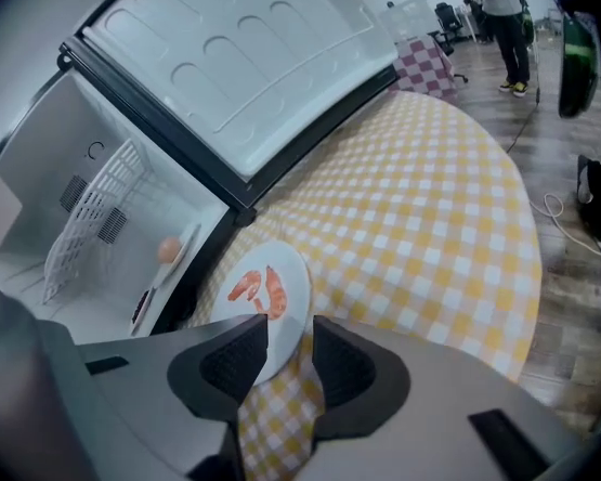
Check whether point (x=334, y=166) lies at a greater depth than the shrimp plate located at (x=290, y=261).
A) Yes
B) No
A
